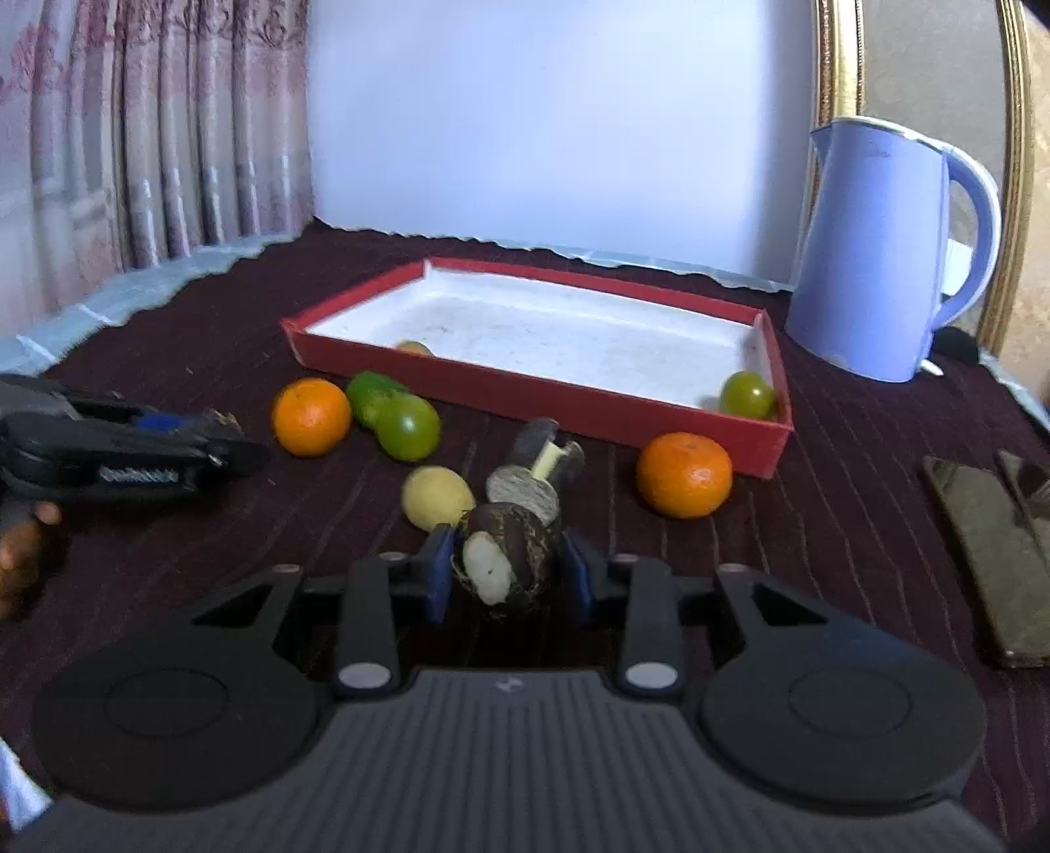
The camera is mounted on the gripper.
(1) How far from the orange at (683,472) is the green fruit at (410,424)? [centimeters] A rough figure will do. Don't use digits.
Solution: Thirteen centimetres.
(2) Work out whether the blue kettle at (869,309) or the green fruit at (410,424) is the more distant one.
Solution: The blue kettle.
(3) open gripper how much for the green fruit at (410,424)? [centimeters] A rough figure will do. Don't use digits.
Solution: Three centimetres.
(4) distance camera the orange at (683,472)
[centimeters] A rough figure will do. Don't use digits.
Solution: Twenty centimetres.
